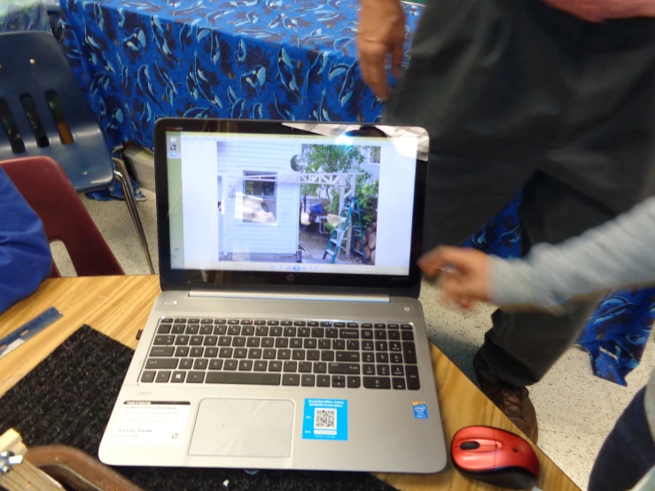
Q: Determine whether the red computer mouse at column 495, row 457 is narrower than 90 mm.
A: yes
Q: Determine whether the silver laptop at column 283, row 305 is narrower than 500 mm.
A: yes
Q: In this picture, how far from the camera is the silver laptop at column 283, row 305? Use mm. Roughly is fine. Tell me briefly.
A: Depth: 777 mm.
Q: how long is the red computer mouse at column 495, row 457
Use mm. Roughly is fine. Answer in a sentence.
A: I'd guess 97 mm.
